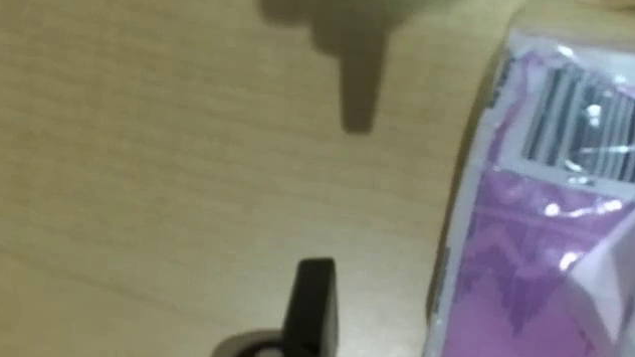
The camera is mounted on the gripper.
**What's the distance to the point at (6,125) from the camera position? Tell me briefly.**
The range from the camera to the point at (6,125) is 212 mm.

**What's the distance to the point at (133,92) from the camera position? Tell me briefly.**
The range from the camera to the point at (133,92) is 205 mm.

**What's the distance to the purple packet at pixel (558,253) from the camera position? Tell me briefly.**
The range from the camera to the purple packet at pixel (558,253) is 179 mm.

